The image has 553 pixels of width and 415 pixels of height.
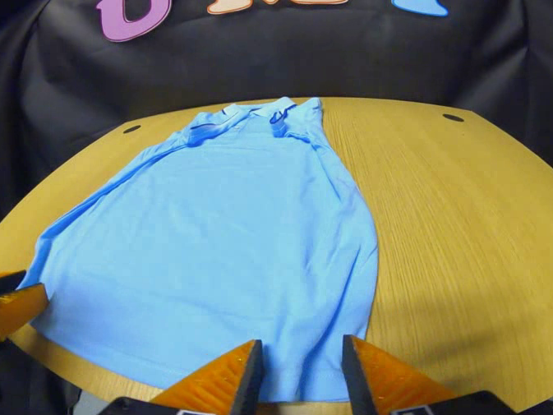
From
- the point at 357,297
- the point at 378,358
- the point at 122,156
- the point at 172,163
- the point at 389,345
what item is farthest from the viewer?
the point at 122,156

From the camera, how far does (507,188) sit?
25.2 centimetres

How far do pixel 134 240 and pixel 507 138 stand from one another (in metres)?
0.723

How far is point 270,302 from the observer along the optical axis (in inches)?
6.72

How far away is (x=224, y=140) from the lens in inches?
16.84

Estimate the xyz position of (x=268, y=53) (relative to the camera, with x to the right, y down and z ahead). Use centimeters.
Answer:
(-3.3, -47.4, 59.2)

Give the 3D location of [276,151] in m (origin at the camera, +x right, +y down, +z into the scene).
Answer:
(-0.001, -0.091, 0.370)

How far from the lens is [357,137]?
1.304 feet

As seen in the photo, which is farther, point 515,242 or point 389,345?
point 515,242

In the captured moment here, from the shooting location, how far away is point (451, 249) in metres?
0.187

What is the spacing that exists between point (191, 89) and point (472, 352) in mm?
860

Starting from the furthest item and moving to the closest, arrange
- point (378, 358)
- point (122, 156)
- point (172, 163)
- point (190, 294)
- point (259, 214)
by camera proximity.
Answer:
point (122, 156) > point (172, 163) > point (259, 214) > point (190, 294) > point (378, 358)

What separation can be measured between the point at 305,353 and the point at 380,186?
212 millimetres

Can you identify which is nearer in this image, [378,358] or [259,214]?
[378,358]

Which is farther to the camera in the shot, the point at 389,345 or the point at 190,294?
the point at 190,294

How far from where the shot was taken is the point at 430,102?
625 millimetres

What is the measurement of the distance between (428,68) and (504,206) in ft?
1.881

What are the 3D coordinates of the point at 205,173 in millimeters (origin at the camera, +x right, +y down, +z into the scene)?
(-95, -52, 339)

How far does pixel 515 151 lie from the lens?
349 millimetres

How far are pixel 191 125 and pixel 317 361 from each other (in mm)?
549

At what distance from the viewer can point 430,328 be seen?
134mm

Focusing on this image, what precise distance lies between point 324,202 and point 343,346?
161mm

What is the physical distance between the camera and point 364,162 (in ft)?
1.062
